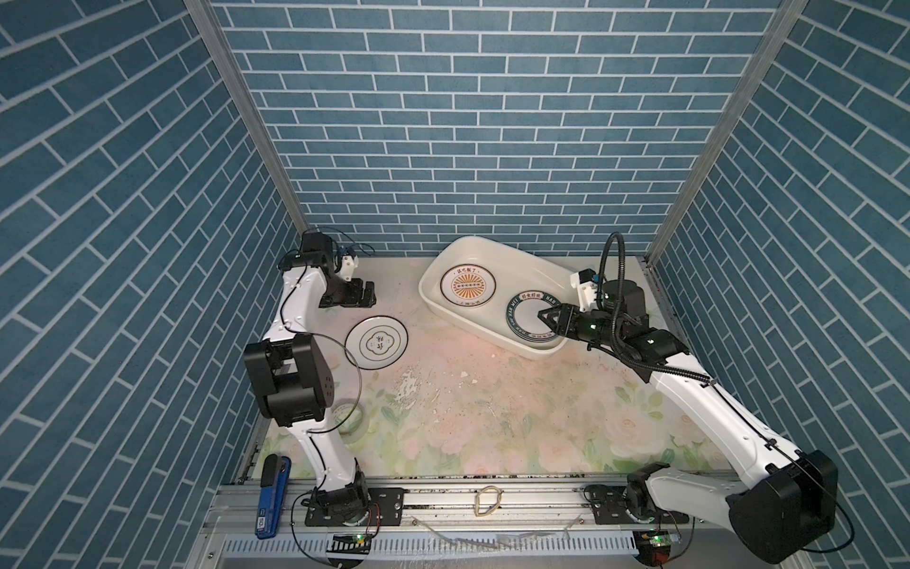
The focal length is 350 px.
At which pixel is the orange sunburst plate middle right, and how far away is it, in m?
(465, 285), 1.137 m
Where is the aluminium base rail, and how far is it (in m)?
(231, 510), 0.758 m
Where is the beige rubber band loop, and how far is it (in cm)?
(477, 512), 73.8 cm
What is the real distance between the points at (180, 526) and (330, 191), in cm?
85.8
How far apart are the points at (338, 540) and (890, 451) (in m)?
1.006
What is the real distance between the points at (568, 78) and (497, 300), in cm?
62.3
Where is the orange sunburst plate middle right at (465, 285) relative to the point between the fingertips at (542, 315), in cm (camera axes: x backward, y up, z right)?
-35.3, 7.1, -18.2
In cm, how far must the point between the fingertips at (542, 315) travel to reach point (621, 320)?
21.9
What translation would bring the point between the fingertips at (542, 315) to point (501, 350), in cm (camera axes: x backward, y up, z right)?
-21.4, -11.6, -7.5
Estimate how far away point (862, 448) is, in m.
0.600
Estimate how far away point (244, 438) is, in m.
0.870
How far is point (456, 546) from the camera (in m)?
0.712
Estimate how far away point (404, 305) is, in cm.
110.3
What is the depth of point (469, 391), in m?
0.926
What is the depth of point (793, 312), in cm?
72.3
